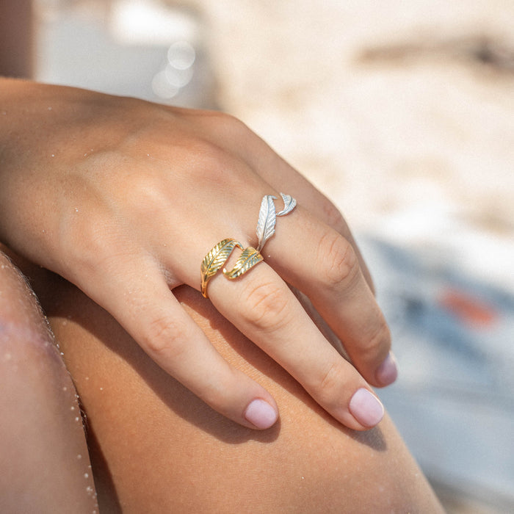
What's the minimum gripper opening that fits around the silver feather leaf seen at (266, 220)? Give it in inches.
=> 0.2 in
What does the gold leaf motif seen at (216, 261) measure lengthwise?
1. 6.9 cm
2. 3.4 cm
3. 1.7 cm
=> 3.
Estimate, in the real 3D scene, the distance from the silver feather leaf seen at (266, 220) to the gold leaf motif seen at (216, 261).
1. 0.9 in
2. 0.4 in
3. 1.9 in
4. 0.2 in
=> 1.
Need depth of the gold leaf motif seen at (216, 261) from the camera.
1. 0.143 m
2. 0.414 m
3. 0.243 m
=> 3.
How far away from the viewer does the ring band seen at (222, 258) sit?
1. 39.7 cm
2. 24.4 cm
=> 2.
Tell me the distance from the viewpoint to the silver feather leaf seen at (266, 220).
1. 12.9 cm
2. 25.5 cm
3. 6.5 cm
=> 2.
